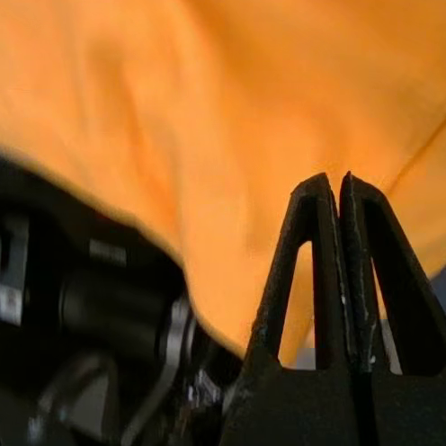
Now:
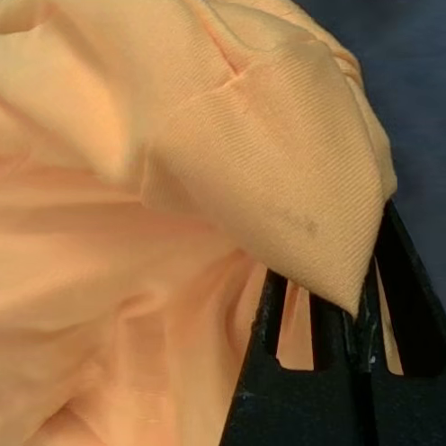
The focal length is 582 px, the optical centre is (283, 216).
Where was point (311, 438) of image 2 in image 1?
on the gripper
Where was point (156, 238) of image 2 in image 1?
out of view
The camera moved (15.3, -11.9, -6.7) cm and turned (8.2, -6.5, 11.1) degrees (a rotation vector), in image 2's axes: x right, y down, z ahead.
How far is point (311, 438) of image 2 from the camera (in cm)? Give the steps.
Same point in image 1: it moves with the camera, so can't triangulate
Depth ≈ 7.5 cm
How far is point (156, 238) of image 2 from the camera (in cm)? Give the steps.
Same point in image 1: out of view, so can't triangulate
Depth ≈ 14.4 cm
